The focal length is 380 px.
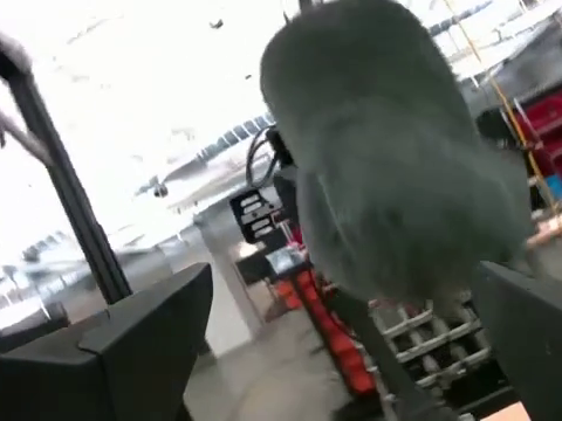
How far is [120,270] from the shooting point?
27.27 inches

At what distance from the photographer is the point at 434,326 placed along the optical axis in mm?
2284

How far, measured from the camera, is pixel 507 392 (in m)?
2.037

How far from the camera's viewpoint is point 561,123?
15.383 ft

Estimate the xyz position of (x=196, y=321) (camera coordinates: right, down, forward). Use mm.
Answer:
(-21, 27, 95)

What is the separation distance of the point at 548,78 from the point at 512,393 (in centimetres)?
452.2

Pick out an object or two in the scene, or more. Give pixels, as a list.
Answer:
- raised hat (396, 176)

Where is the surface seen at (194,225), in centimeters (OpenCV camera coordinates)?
(-107.1, 18.6, 481.6)

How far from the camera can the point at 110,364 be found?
0.204 ft

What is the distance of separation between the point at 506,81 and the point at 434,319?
13.573 ft

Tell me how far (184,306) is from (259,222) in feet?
1.125

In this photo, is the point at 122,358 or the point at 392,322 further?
the point at 392,322

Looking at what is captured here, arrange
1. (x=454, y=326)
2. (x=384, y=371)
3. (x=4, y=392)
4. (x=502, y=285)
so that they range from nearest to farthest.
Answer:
(x=4, y=392), (x=502, y=285), (x=384, y=371), (x=454, y=326)

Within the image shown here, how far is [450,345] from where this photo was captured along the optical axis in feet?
7.334

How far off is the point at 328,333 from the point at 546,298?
284.1cm

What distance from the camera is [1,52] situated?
0.671 meters

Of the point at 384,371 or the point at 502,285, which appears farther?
the point at 384,371

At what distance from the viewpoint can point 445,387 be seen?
7.175ft
